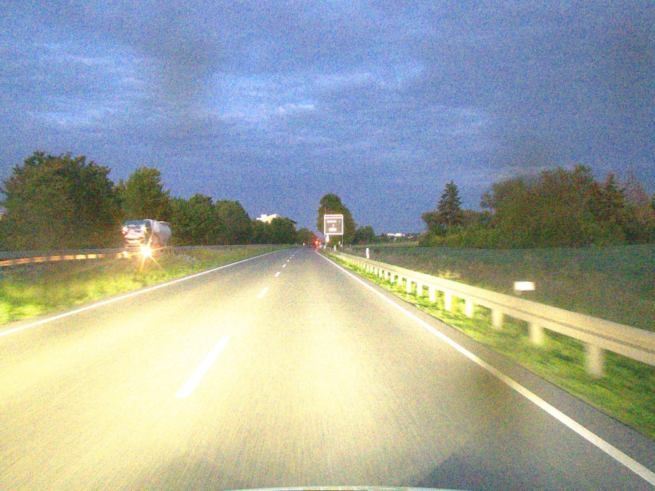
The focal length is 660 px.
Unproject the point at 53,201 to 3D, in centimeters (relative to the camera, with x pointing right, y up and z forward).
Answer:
(-2162, 331, 5188)

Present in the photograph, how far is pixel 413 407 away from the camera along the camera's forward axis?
20.5 feet

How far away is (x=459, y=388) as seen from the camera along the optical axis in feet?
23.6

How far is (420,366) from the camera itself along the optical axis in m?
8.35

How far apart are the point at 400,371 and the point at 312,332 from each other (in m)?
3.60

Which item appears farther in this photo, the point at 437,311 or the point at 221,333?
the point at 437,311

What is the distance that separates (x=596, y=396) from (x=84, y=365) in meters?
5.94

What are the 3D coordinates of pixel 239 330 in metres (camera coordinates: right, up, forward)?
(-1.56, -1.43, 11.68)

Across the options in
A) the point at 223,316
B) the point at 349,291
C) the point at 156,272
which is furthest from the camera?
the point at 156,272

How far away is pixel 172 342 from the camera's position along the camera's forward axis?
403 inches

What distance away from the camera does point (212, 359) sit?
344 inches

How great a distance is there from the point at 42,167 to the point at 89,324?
48754 mm

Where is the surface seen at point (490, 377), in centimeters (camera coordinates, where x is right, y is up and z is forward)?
(190, -148, 777)

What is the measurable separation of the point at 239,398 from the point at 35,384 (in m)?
2.31

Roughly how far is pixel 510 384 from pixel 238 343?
4451 mm

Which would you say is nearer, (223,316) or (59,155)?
(223,316)

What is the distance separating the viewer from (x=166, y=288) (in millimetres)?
21710

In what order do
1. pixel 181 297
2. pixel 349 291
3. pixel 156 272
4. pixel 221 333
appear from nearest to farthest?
pixel 221 333 < pixel 181 297 < pixel 349 291 < pixel 156 272

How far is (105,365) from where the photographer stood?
8.22 meters

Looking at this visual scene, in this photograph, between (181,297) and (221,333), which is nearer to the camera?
(221,333)

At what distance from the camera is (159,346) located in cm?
985

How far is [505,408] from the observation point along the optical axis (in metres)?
6.29

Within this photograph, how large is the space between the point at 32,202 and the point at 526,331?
1856 inches
